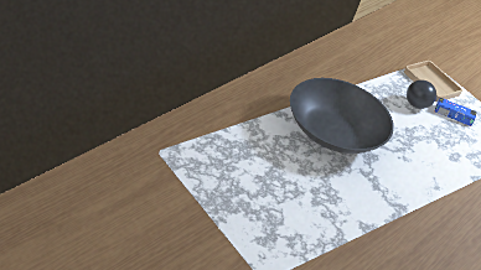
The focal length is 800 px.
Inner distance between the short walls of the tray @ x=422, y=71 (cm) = 7
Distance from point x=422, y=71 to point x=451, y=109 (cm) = 10
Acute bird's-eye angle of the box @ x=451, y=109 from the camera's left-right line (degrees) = 19
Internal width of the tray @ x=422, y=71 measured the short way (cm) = 5
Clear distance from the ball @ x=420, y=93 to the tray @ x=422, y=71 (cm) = 2
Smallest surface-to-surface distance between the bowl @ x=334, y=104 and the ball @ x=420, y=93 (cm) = 7
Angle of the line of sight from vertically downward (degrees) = 49
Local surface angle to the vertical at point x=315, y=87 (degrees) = 34
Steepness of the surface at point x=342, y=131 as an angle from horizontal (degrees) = 0
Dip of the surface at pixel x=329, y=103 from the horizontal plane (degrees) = 37
